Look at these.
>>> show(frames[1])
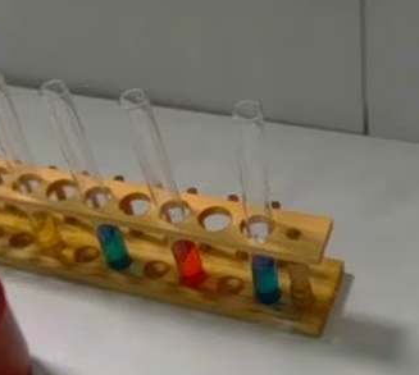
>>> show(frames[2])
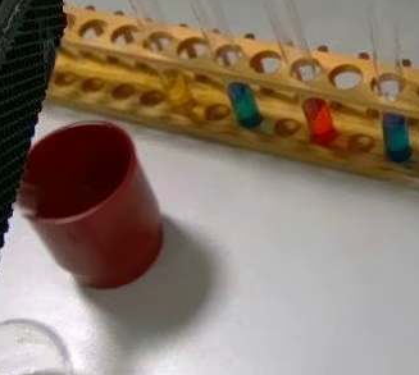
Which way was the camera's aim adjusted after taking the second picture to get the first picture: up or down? up
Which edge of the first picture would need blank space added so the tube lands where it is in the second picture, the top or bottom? bottom
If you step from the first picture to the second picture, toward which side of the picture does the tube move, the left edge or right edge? right edge
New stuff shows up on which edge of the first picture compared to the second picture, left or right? right
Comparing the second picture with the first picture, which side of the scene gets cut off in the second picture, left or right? right
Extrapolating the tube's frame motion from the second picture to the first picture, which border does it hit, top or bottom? bottom
